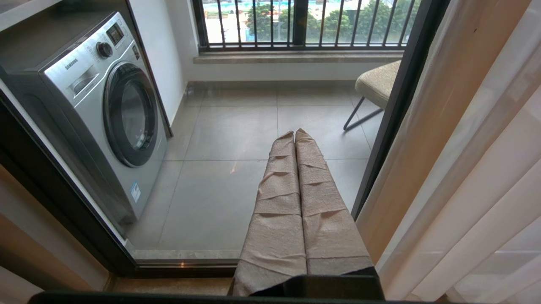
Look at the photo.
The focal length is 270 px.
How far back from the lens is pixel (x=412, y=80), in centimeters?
Pixel (x=412, y=80) sits about 55.8 centimeters away.
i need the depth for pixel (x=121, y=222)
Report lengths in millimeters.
Somewhere near 1128 millimeters.
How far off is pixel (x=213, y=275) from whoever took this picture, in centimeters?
About 113.3 centimeters from the camera.
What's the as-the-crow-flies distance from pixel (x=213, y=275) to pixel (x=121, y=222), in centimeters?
They're about 44.0 centimeters apart.
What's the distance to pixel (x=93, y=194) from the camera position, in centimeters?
Roughly 90.2 centimeters.
